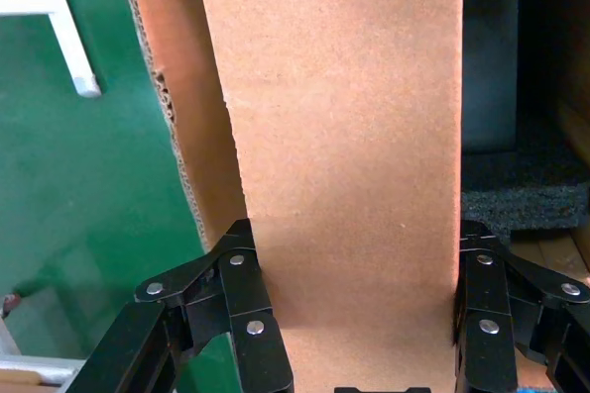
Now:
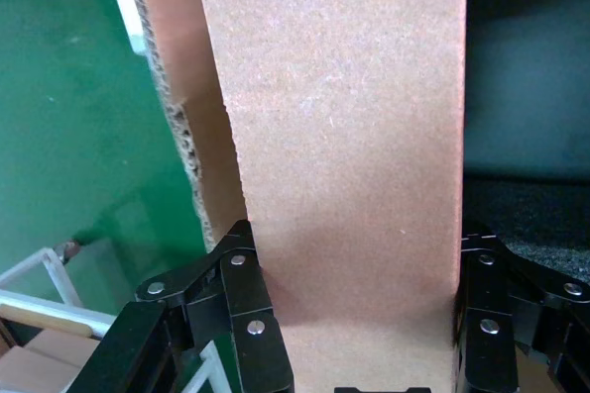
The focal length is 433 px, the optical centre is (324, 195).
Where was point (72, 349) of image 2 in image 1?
out of view
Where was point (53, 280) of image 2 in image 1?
out of view
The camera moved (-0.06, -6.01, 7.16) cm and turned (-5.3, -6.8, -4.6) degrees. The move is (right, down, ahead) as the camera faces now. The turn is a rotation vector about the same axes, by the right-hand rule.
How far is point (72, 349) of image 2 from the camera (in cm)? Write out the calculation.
Same point in image 1: out of view, so can't triangulate
Depth ≈ 119.1 cm
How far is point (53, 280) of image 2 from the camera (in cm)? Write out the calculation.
Same point in image 1: out of view, so can't triangulate
Depth ≈ 173.0 cm
